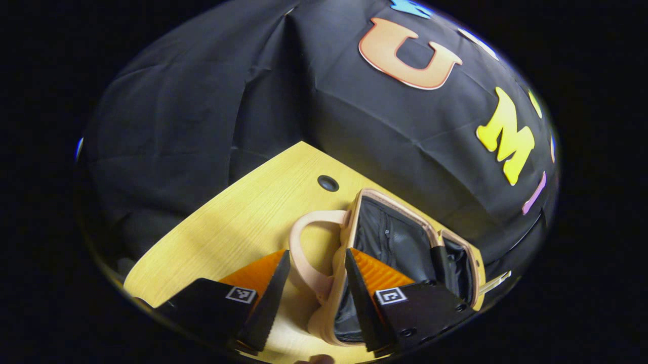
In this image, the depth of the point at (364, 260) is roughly 11.2 centimetres.
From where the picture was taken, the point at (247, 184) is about 21.6 centimetres away.
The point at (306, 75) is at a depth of 31.7 centimetres.
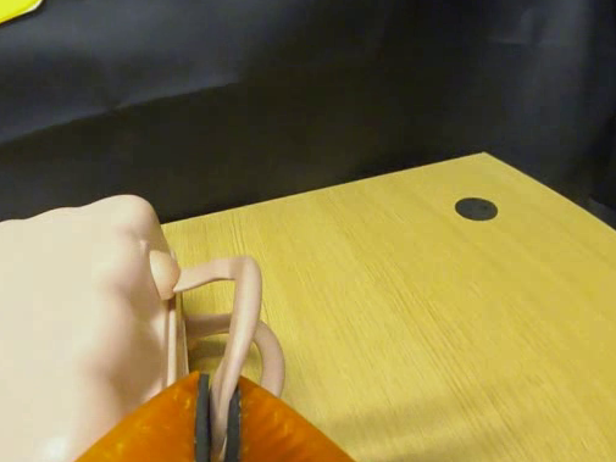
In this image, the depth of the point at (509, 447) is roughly 19.6 centimetres.
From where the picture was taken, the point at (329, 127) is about 45.7 centimetres away.
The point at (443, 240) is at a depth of 39.2 centimetres.
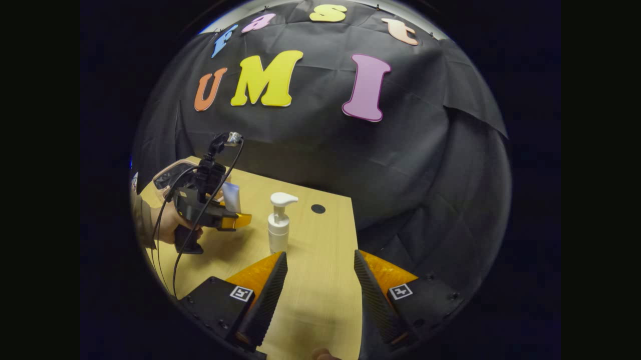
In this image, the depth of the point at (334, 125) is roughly 62.5 centimetres.
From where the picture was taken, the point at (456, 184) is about 56.4 centimetres away.
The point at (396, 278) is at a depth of 9.2 centimetres.
